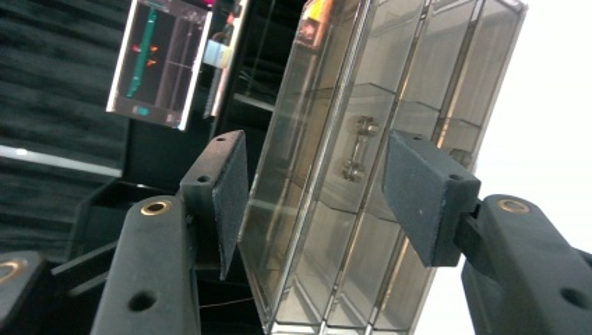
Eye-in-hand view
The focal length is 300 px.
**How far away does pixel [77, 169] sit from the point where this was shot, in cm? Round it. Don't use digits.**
one hundred fifty-six centimetres

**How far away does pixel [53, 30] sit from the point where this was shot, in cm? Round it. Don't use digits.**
one hundred forty-seven centimetres

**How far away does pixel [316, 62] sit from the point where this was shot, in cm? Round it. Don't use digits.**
twenty-seven centimetres

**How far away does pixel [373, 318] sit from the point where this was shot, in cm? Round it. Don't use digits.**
twenty centimetres

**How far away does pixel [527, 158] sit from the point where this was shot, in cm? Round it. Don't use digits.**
seventeen centimetres

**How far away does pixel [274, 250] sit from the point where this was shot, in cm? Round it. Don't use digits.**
twenty-four centimetres

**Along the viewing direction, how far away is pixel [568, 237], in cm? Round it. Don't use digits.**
fourteen centimetres

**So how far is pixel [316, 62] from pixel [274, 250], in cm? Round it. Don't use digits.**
seventeen centimetres

